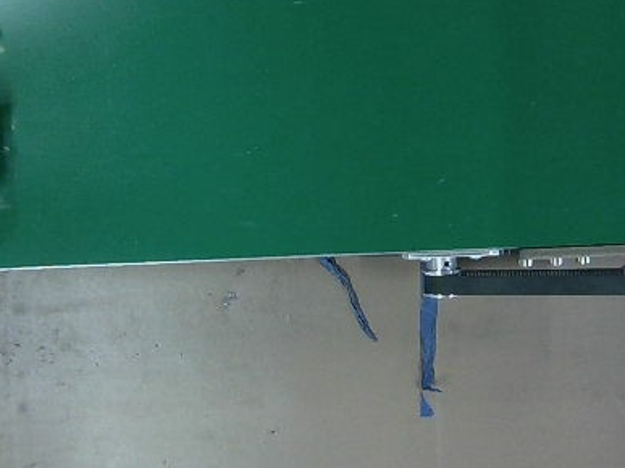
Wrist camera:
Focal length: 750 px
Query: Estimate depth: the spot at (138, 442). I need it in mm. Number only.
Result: 452
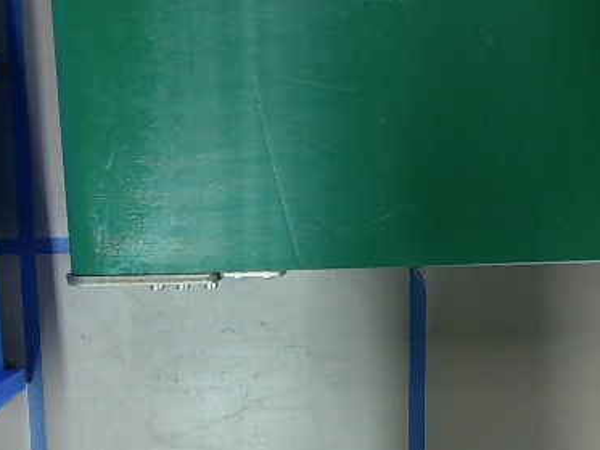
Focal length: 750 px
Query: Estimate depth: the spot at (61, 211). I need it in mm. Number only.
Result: 469
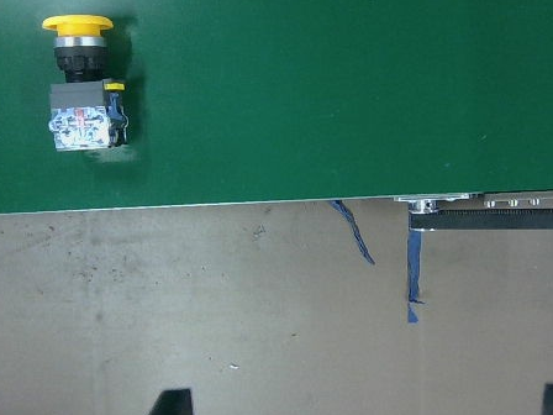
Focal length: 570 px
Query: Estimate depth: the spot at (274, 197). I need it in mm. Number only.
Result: 364
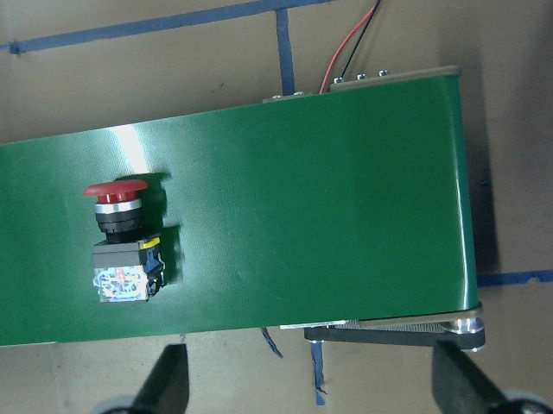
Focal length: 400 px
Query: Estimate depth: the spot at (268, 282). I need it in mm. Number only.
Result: 275
